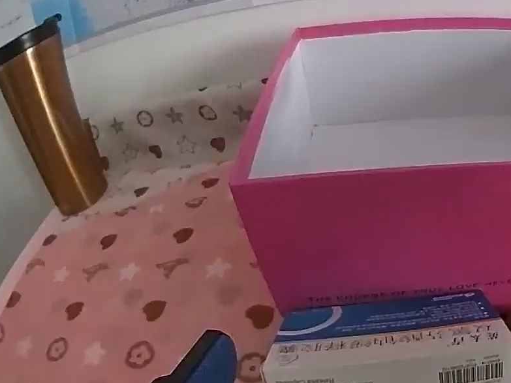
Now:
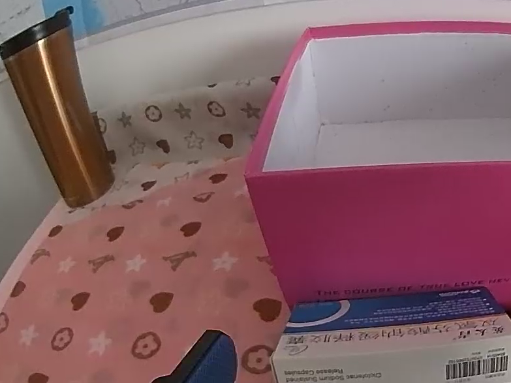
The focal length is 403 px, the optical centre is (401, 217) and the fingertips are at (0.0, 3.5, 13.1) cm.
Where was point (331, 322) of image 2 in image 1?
[323, 330]
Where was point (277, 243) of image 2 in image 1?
[266, 251]
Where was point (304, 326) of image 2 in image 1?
[295, 334]
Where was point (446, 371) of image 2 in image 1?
[440, 379]
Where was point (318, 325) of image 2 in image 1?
[309, 333]
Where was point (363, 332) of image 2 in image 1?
[354, 340]
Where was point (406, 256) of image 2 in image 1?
[405, 263]
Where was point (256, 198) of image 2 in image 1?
[242, 206]
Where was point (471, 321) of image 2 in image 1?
[465, 327]
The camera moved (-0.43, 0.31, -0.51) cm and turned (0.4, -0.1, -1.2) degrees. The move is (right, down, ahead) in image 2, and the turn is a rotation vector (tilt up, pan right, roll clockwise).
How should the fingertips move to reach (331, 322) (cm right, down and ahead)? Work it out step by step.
Same point in image 1: (323, 330)
Lens distortion: too large to triangulate
Depth by eye ~ 18.8 cm
Right of the camera ~ -3.4 cm
Down from the camera ~ 5.1 cm
From the fingertips = (right, down, depth) - fingertips = (-3.4, 5.1, 18.8) - (0.0, 3.5, 13.1) = (-3.4, 1.6, 5.7) cm
Between the fingers? no
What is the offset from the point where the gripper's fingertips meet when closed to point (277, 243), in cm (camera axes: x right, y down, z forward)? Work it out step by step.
Same point in image 1: (266, 251)
Lens distortion: too large to triangulate
Depth by eye ~ 18.3 cm
Right of the camera ~ -5.8 cm
Down from the camera ~ 1.2 cm
From the fingertips = (right, down, depth) - fingertips = (-5.8, 1.2, 18.3) - (0.0, 3.5, 13.1) = (-5.8, -2.3, 5.2) cm
Between the fingers? no
